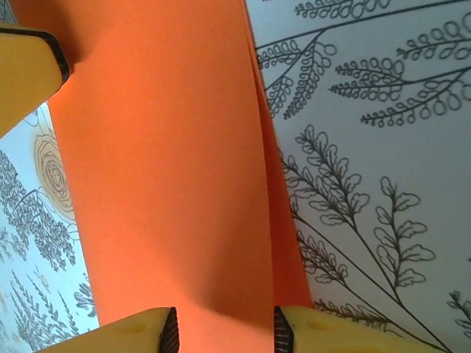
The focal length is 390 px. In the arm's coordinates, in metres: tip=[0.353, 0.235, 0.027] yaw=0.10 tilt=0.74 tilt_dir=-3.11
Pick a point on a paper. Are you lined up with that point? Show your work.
Paper: at (159, 136)
Spot straight below the gripper: (259, 295)
Error right in the image ≈ -0.035 m
Error up in the image ≈ 0.037 m
Image right, in the arm's axes = (cos(yaw), sin(yaw)) = (cos(0.10), sin(0.10)) = (0.995, 0.100)
Image up, in the arm's axes = (-sin(yaw), cos(yaw)) = (-0.100, 0.995)
Move = error right · image right + error up · image up = -0.035 · (0.995, 0.100) + 0.037 · (-0.100, 0.995) = (-0.039, 0.033) m
New position = tip + move = (0.353, 0.235) + (-0.039, 0.033) = (0.314, 0.268) m
Distance to move = √((-0.039)² + 0.033²) = 0.051 m
Lined up (within 0.02 m)? 0.051 ≥ 0.02, so no
